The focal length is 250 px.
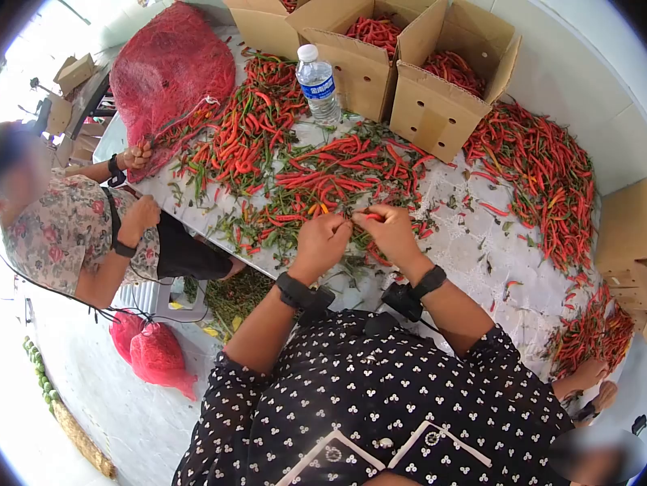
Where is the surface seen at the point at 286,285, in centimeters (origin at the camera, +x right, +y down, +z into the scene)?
(-5.1, 5.9, 33.8)

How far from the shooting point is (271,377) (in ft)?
1.034

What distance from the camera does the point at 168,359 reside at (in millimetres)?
995

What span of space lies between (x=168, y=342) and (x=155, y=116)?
3.682 feet

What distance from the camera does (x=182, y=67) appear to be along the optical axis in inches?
19.24

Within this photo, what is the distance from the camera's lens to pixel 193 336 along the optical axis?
3.822 feet

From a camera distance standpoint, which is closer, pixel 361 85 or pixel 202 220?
pixel 361 85

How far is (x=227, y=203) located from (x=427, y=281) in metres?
0.432

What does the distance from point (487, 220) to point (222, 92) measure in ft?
2.405

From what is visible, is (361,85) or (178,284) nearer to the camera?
(361,85)

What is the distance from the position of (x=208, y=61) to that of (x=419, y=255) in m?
0.777

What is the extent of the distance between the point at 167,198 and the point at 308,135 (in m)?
0.387

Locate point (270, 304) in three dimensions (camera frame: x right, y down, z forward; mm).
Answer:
(-75, 85, 335)

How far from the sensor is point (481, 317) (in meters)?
0.298

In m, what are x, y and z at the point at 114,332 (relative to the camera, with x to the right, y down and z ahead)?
(-1.275, 0.516, 1.036)

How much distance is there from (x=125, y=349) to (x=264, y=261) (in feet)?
4.665

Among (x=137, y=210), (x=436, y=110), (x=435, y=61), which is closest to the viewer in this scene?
(x=436, y=110)

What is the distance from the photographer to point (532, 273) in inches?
17.07

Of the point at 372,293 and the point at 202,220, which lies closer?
the point at 372,293

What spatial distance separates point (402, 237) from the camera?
351 mm

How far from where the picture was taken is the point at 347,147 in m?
0.493

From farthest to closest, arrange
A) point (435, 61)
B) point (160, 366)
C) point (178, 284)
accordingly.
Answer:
1. point (178, 284)
2. point (160, 366)
3. point (435, 61)

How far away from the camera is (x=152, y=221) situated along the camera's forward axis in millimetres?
462
